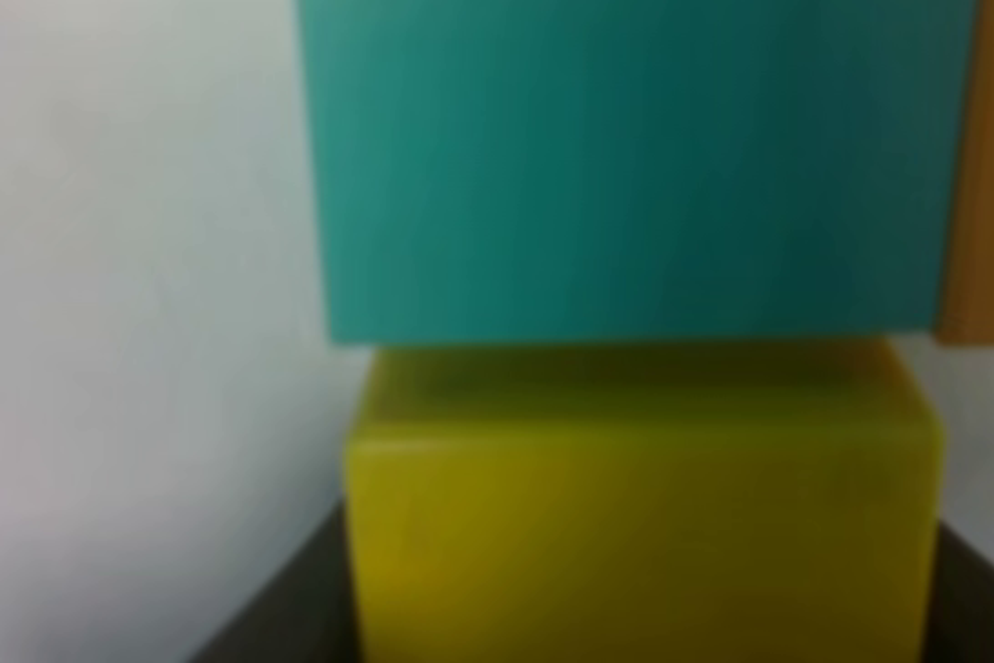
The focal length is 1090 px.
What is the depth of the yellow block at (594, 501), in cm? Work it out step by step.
Actual size ≈ 4.6 cm
Endpoints: (348, 501), (936, 501)
Size in pixels = 936 − 348 = 588 px
Depth = focal length × actual size / size in pixels = 1090 × 4.6 / 588 = 8.5 cm
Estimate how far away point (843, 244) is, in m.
0.079
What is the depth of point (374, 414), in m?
0.086
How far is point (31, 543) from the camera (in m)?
0.114
